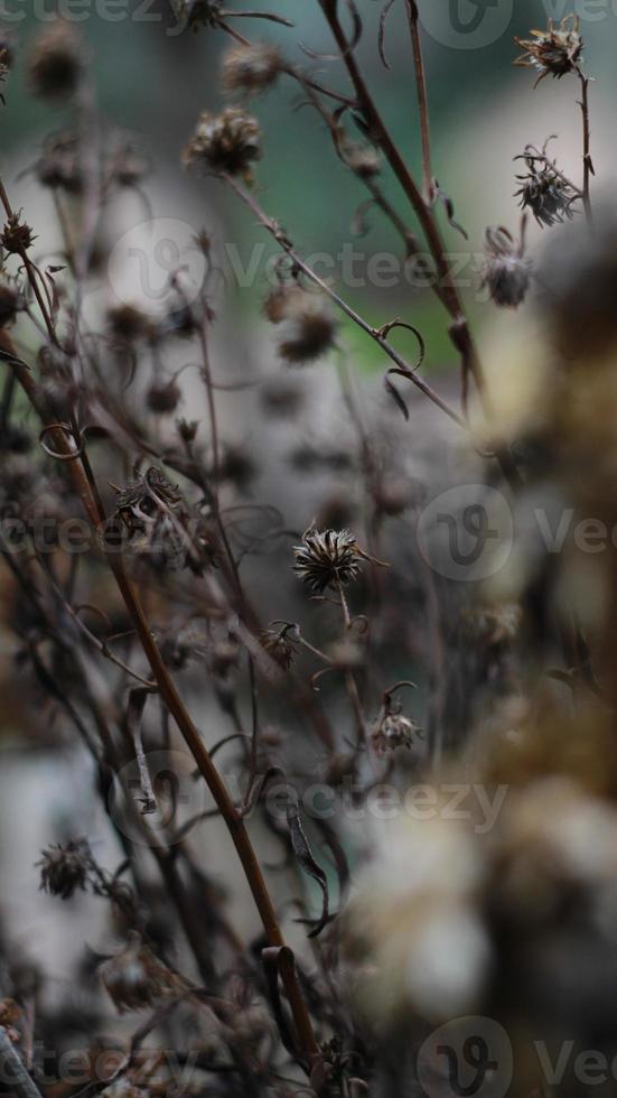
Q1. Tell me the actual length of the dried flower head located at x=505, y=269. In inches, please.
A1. 0.7 in.

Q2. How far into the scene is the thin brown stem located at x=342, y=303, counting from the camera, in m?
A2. 0.368 m.

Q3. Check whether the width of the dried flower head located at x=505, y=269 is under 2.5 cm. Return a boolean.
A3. True

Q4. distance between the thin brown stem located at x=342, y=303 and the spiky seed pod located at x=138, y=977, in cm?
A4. 15.8 cm.

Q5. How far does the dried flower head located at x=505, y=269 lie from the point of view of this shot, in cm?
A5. 37.1 cm.

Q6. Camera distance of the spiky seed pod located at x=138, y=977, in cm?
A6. 37.8 cm.

